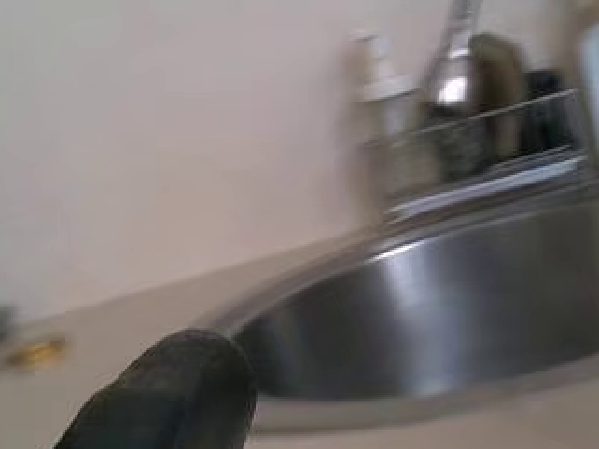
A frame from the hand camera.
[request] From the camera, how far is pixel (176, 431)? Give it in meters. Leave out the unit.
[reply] 0.08
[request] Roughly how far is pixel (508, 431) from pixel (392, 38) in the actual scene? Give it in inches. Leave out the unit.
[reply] 22
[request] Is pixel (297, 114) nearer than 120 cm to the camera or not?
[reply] Yes
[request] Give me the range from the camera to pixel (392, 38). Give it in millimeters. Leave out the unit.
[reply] 760
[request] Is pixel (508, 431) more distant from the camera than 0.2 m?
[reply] Yes
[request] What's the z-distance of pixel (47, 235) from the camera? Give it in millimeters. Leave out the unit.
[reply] 867
